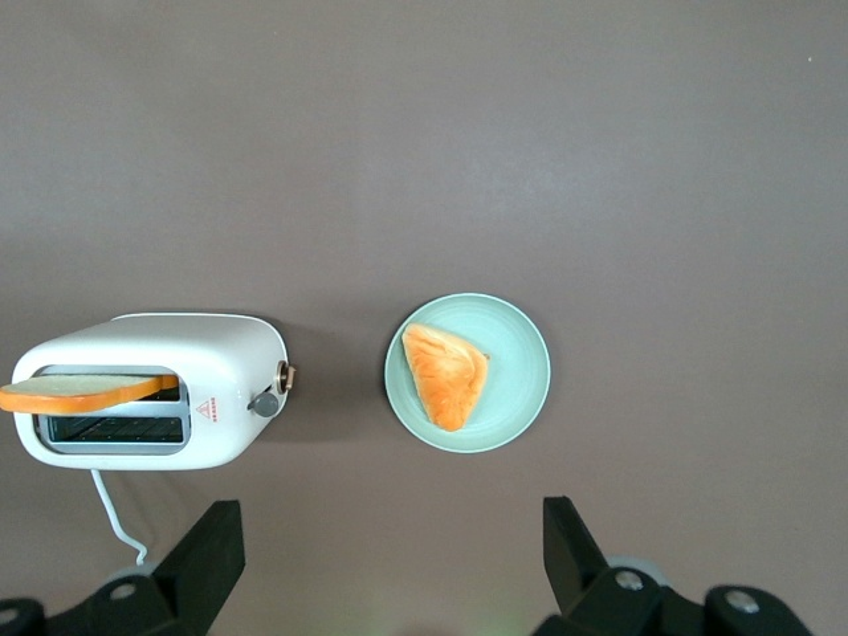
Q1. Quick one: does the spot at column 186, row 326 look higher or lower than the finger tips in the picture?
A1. higher

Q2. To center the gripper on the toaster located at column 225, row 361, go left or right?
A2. left

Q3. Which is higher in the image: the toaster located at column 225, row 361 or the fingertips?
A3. the toaster located at column 225, row 361

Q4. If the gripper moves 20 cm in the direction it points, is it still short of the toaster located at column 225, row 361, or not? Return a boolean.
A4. true

